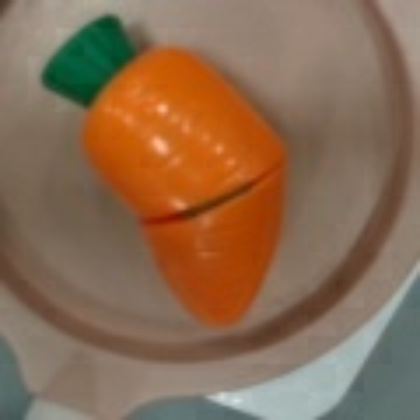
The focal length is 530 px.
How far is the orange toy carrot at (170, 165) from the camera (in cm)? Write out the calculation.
Real size ≈ 3.3 cm
Edge pixels: (122, 196), (252, 115)
Apparent size = √((252 − 122)² + (196 − 115)²) = 153 px
Depth = focal length × real size / apparent size = 530 × 3.3 / 153 = 11.4 cm
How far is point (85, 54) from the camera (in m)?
0.108
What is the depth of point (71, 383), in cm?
14.9
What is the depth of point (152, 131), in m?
0.108
